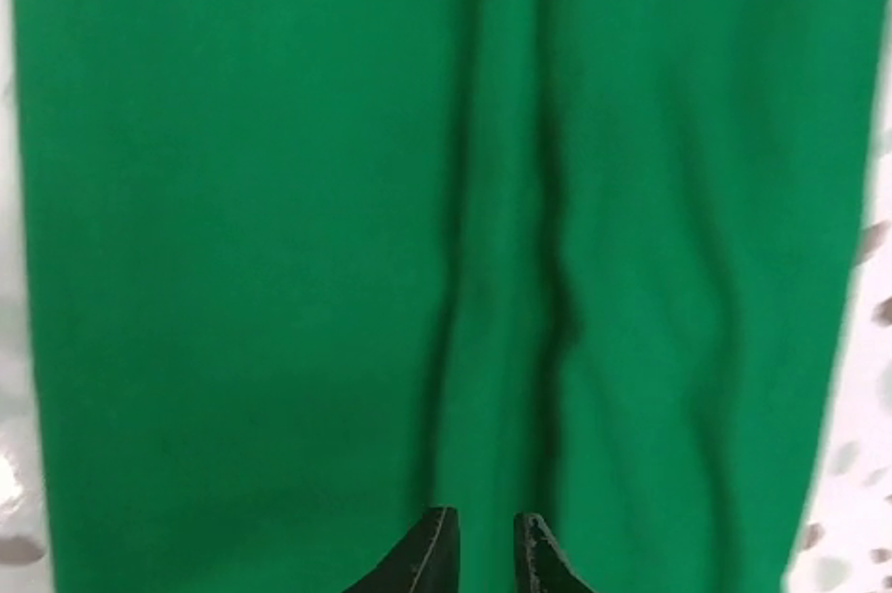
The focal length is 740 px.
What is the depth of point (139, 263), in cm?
15.2
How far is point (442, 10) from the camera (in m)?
0.165
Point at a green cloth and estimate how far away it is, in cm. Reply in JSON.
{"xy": [478, 227], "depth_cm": 18.0}
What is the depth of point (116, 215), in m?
0.148
